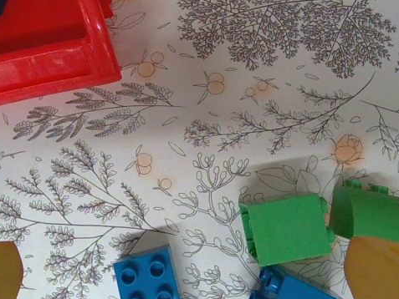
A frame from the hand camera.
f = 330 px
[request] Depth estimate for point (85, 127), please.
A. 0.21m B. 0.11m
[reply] A
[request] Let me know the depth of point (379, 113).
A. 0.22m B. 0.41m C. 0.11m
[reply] A
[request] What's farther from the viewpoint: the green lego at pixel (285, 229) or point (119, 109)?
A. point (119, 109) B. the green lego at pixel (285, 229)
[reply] A
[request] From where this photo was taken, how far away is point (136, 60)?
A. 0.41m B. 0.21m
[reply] B
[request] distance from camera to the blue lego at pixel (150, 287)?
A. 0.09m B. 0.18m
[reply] B
